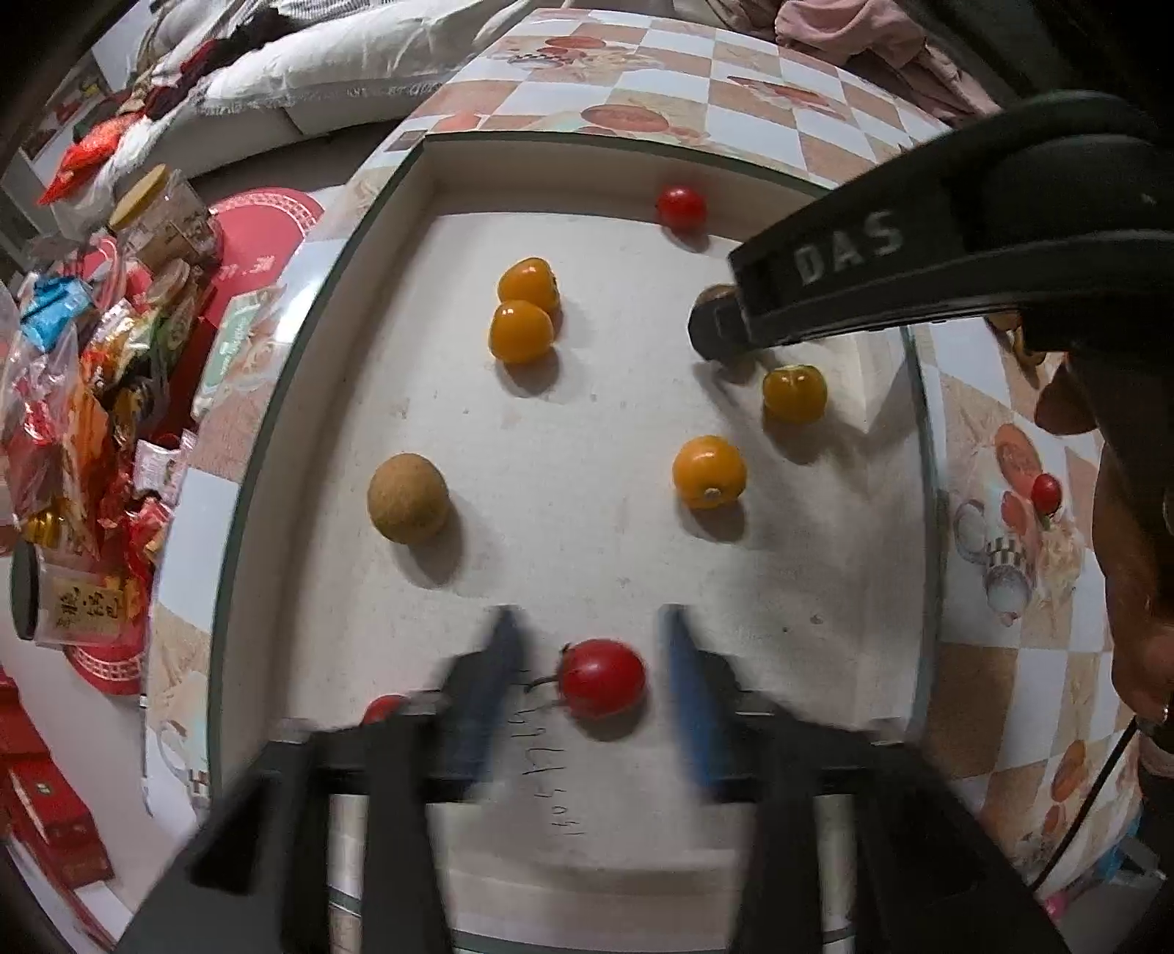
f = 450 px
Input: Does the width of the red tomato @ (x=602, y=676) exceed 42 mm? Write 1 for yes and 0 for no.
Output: 0
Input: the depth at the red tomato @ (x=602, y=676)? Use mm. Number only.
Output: 108
